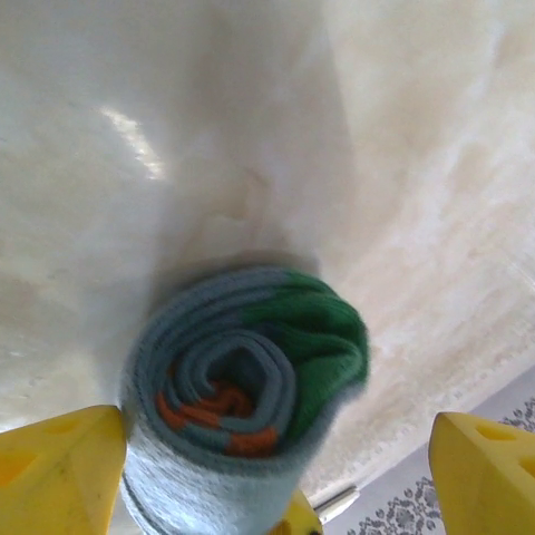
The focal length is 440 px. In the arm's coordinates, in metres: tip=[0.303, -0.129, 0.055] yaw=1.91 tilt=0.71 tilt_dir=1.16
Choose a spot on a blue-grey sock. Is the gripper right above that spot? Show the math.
Blue-grey sock: pixel (243, 380)
Spot straight below the gripper: (216, 330)
Error right in the picture ≈ 0.000 m
Error up in the picture ≈ -0.011 m
Picture right, in the arm's axes = (cos(yaw), sin(yaw)) = (cos(1.91), sin(1.91)) = (-0.333, 0.943)
Picture up, in the arm's axes = (-sin(yaw), cos(yaw)) = (-0.943, -0.333)
Move = error right * picture right + error up * picture up = 0.000 * (-0.333, 0.943) + (-0.011) * (-0.943, -0.333) = (0.010, 0.004) m
Target = tip + move = (0.303, -0.129) + (0.010, 0.004) = (0.313, -0.125) m
Length of the move = sqrt(0.010^2 + 0.004^2) = 0.011 m
Lined up (within 0.02 m)? 0.011 < 0.02, so yes
